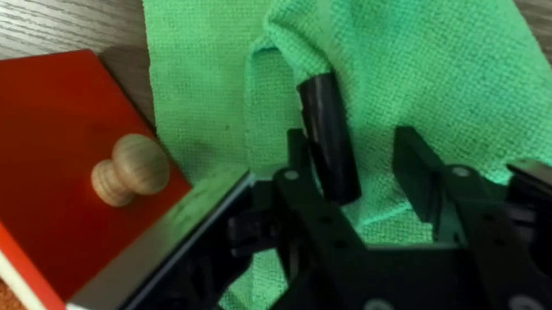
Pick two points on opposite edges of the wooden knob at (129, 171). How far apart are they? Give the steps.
True size ≈ 2.1 cm
Edge pixels: (112, 149), (148, 195)
Size in pixels = √((148 − 112)² + (195 − 149)²) = 58 px
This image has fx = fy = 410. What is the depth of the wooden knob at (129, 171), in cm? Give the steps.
Distance = focal length × true size ÷ size in pixels = 410 × 2.1 ÷ 58 = 14.8 cm
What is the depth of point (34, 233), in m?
0.12
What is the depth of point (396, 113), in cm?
16.1
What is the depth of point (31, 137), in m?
0.13
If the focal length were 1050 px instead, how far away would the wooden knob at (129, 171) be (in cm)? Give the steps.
Distance = focal length × true size ÷ size in pixels = 1050 × 2.1 ÷ 58 = 38.0 cm
